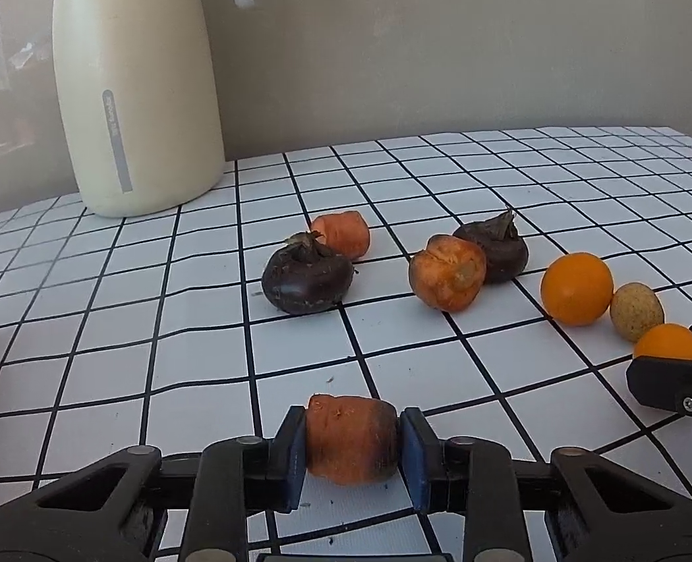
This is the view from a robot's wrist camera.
Taking the surface at (134,506) as the reference, the surface at (395,224) is farther away by 252 millimeters.
The camera sees the surface at (315,87) at a depth of 481 millimeters.
The 3D distance between the surface at (315,87) and the surface at (395,224) comes to 234 millimeters.
